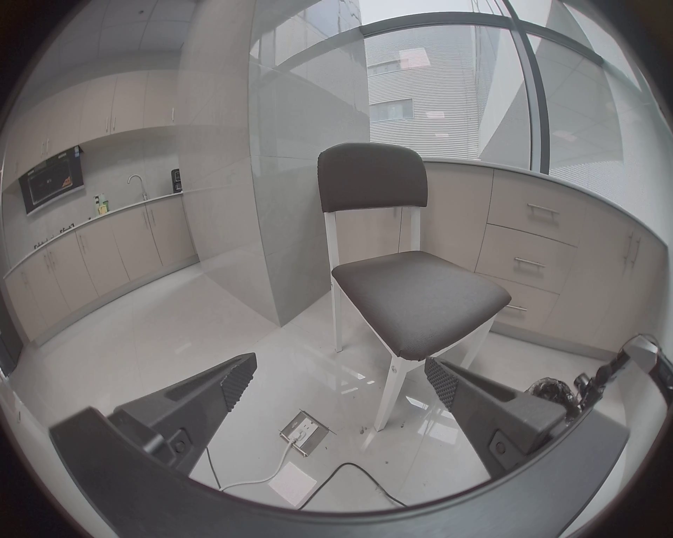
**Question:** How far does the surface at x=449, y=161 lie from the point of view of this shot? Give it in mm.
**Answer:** 589 mm

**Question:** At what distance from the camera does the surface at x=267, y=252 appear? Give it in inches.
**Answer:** 28.9 in

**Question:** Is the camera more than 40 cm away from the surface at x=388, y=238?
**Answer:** yes

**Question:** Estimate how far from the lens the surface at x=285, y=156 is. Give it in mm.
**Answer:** 671 mm

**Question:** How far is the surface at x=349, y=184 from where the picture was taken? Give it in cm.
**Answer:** 47.4 cm

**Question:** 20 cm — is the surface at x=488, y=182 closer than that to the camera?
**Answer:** no

